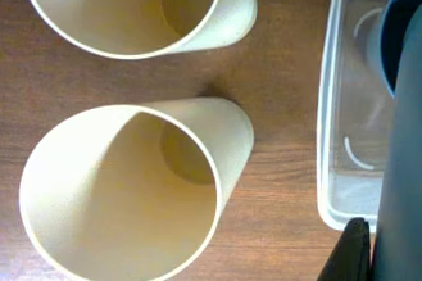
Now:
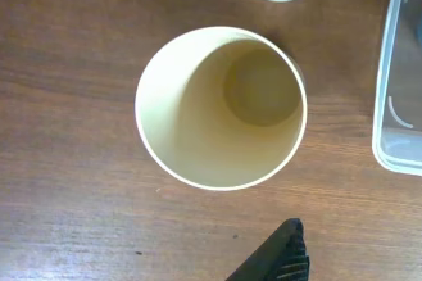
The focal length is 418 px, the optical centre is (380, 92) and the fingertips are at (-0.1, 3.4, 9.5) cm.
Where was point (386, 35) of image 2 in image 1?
[323, 79]
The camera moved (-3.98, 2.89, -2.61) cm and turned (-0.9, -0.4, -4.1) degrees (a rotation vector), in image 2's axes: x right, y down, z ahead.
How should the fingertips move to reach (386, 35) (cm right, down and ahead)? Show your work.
Same point in image 1: (323, 79)
Lens distortion: small
With the camera's turn undone = (323, 79) rotated by (0.9, 0.4, 4.1) degrees = (327, 69)
Disparity in x = 327 - 386 = -59 px
Pixels from centre = 327 - 380 = -53 px
Depth = (focal length × move right - pixels from centre × move ahead) / disparity = (418 × (-3.98) - (-53) × (-2.61)) / (-59) = (-1663.64 - 138.33) / (-59) = -1801.97 / (-59) = 30.5 cm
Right of the camera = (x - centre x) × depth / focal length = (386 - 380) × 30.5 / 418 = 0.4 cm
Down from the camera = (y - centre y) × depth / focal length = (35 - 92) × 30.5 / 418 = -4.2 cm
Offset = (right, down, depth) - fingertips = (0.4, -4.2, 30.5) - (-0.1, 3.4, 9.5) = (0.5, -7.6, 21.0) cm
Between the fingers? no
